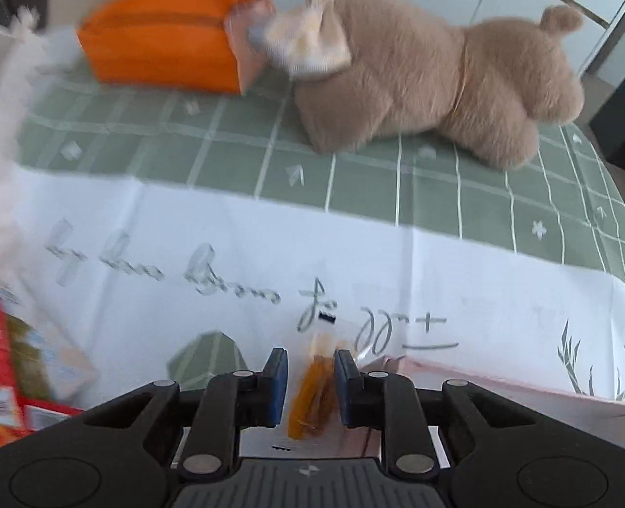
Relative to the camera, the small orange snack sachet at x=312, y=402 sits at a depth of 0.156 metres.
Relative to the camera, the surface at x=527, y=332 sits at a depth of 0.194 metres.
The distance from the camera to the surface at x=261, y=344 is 0.179 metres.
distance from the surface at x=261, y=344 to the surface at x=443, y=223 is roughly 0.135 metres
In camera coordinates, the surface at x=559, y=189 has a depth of 0.252 metres.
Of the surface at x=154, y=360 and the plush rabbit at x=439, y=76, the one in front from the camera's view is the surface at x=154, y=360.
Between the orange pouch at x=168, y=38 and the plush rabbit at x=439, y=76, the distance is 0.196 metres.
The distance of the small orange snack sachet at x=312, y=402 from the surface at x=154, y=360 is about 0.084 metres.
